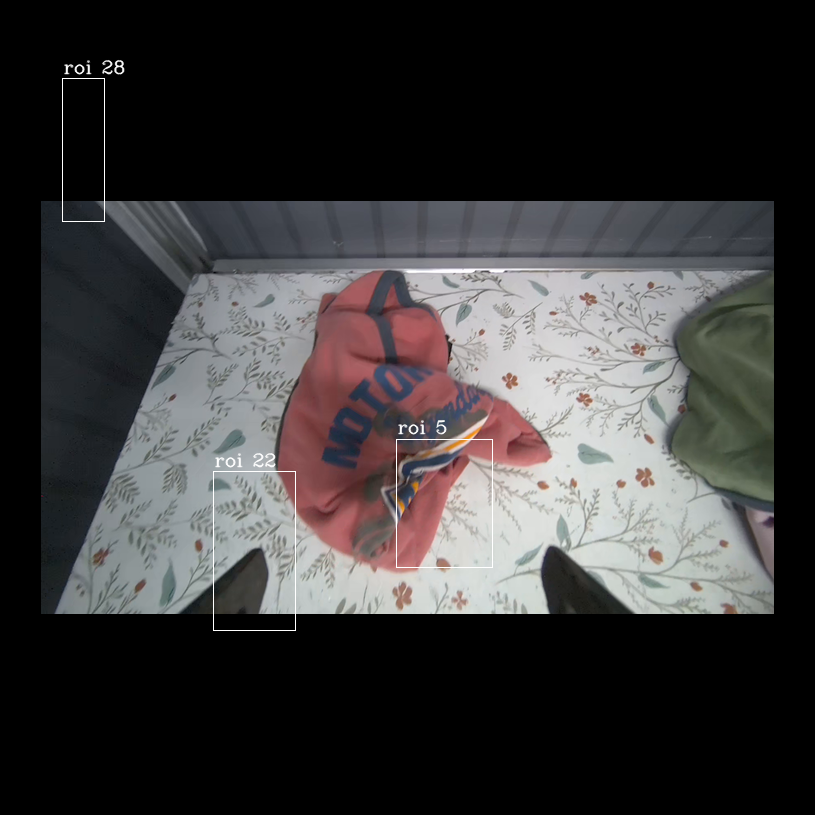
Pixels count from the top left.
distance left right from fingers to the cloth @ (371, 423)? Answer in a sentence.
The lateral shift required before the jaws line up with the cloth @ (371, 423) is 2.1 cm left.
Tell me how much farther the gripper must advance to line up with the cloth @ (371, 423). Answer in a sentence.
For the fingertips to be even with the cloth @ (371, 423), the arm must advance 11.4 cm.
